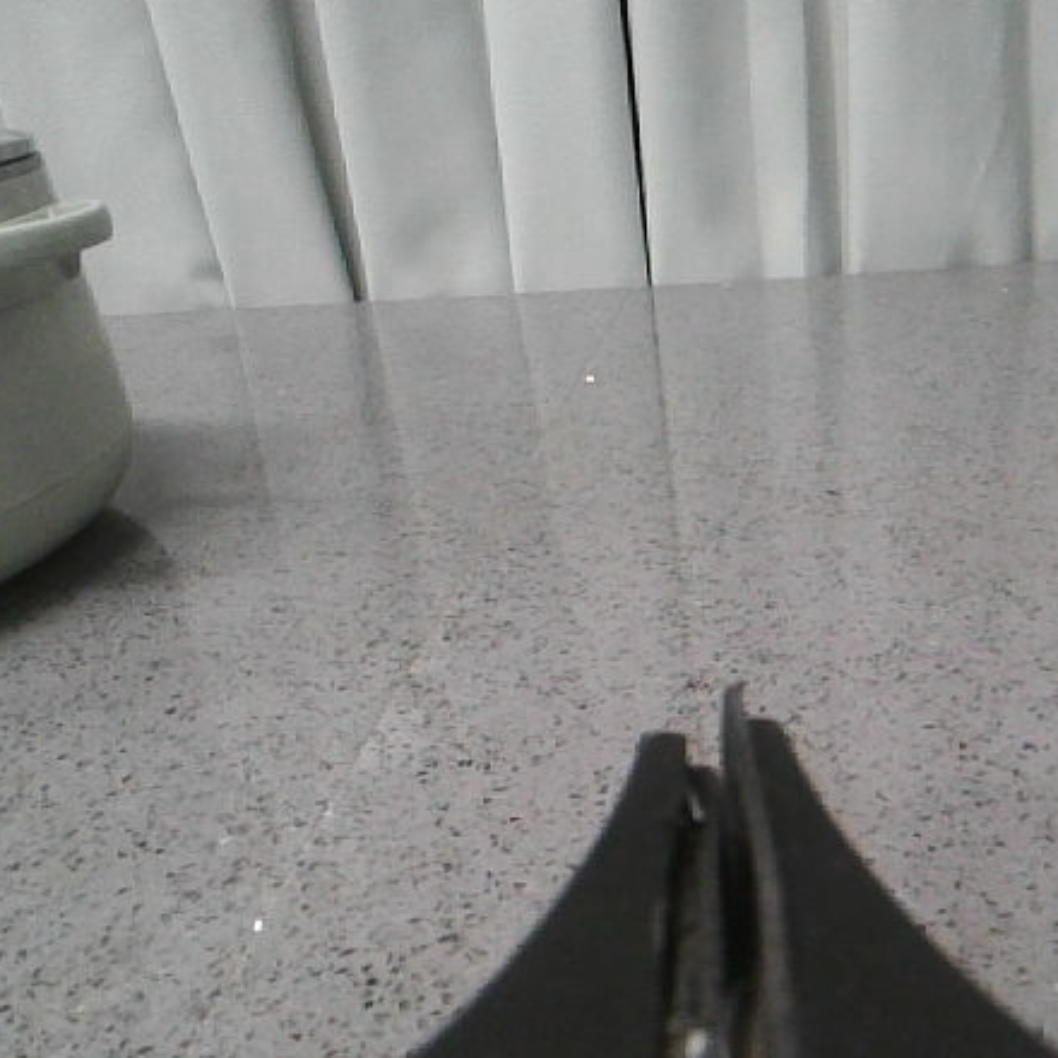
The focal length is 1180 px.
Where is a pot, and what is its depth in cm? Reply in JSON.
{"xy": [3, 405], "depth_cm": 37.6}
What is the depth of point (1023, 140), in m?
0.712
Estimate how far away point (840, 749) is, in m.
0.286
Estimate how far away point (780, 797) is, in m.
0.096
